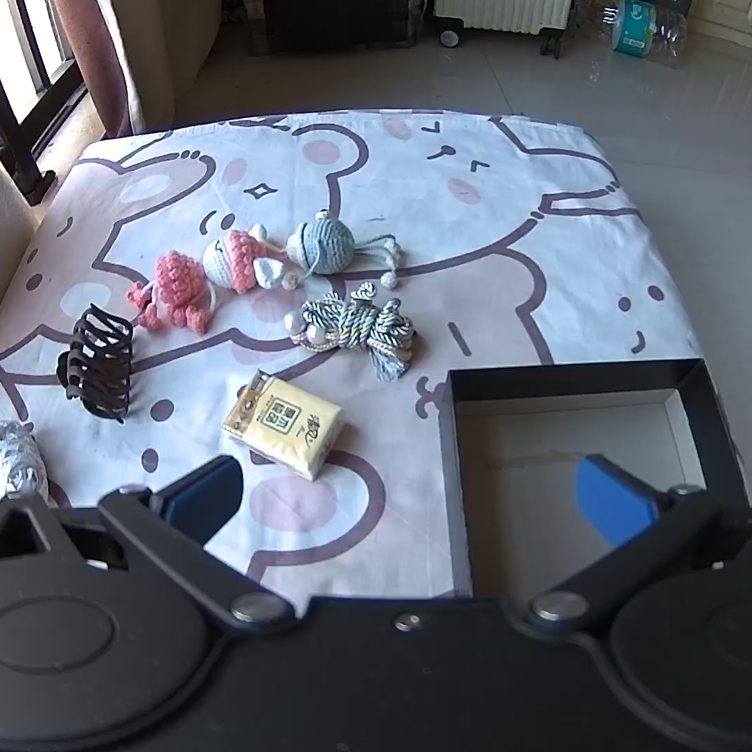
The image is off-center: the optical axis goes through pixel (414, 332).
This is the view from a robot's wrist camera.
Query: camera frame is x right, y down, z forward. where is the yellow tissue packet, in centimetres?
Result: (-8.9, 6.1, 34.0)
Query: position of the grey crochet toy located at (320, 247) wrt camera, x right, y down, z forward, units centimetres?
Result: (-7.7, -7.0, 41.7)
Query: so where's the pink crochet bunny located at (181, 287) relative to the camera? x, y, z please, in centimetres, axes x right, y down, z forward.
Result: (-19.1, -3.6, 39.4)
